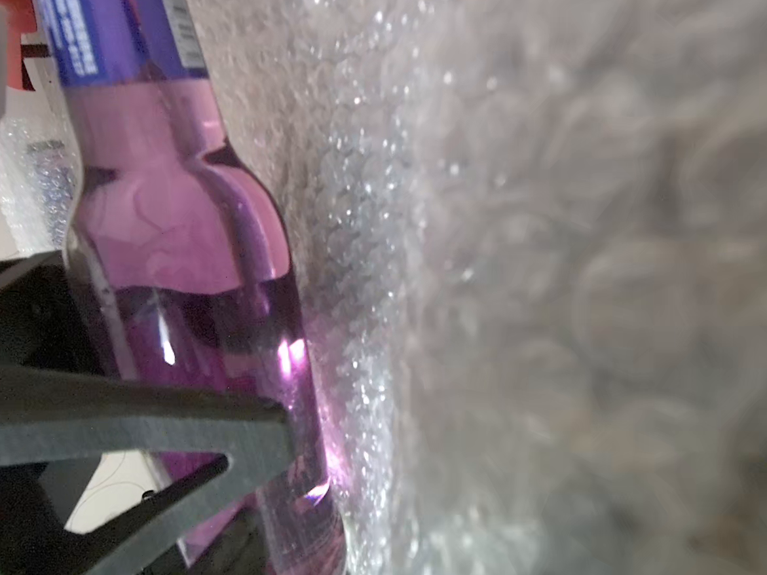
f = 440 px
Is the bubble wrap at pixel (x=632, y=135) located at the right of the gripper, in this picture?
Yes

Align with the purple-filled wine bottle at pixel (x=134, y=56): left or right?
Easy: left.

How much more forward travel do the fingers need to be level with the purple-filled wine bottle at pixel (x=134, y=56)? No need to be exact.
Close to 4 centimetres.

